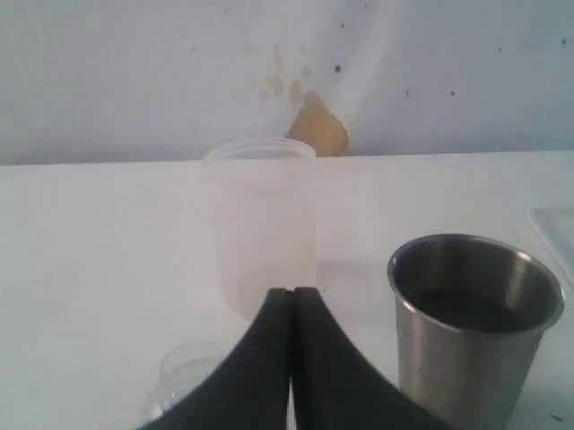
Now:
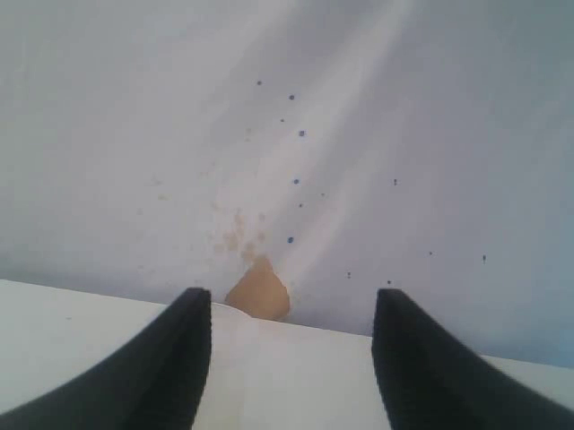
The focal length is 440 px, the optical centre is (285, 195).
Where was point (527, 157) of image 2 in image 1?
out of view
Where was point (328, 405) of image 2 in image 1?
[400, 218]
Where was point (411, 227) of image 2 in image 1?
[472, 23]
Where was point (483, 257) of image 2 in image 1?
[561, 41]
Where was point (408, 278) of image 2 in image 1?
[474, 83]
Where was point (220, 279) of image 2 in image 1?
[273, 125]
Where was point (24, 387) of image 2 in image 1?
[118, 245]
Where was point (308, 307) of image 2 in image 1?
[367, 137]
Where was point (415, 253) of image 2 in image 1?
[480, 54]
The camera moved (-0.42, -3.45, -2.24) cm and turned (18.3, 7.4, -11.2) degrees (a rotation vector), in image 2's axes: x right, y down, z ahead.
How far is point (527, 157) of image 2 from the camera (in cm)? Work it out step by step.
In image 1: out of view, so can't triangulate
Estimated depth ≈ 73.6 cm
